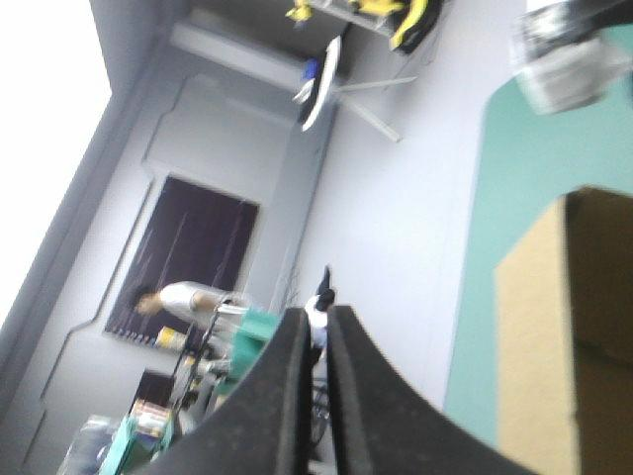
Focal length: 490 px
From the viewpoint of this photo, the surface at column 169, row 93 is 4.58 meters away.
Taking depth into account, the surface at column 60, row 100 and the surface at column 169, row 93 are 1.30 meters apart.
The Euclidean distance from the surface at column 97, row 343 to the surface at column 146, row 126 measures 1.91 meters.
The surface at column 171, row 383 is at a depth of 3.63 meters.
